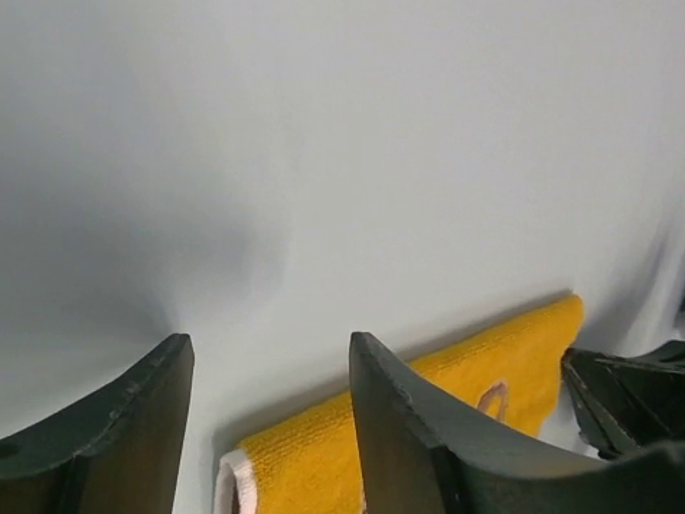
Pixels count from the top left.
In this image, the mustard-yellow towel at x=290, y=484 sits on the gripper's right.
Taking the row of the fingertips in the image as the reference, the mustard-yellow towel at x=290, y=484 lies below it.
